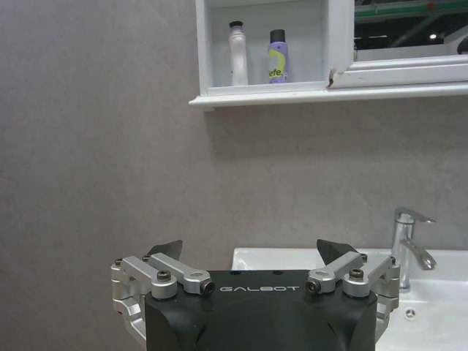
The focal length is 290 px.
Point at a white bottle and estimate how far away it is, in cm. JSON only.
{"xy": [238, 55], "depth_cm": 61.5}
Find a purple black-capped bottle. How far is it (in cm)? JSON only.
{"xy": [278, 58], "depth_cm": 59.7}
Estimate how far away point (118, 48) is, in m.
0.700
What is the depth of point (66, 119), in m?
0.742
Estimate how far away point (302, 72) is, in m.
0.701
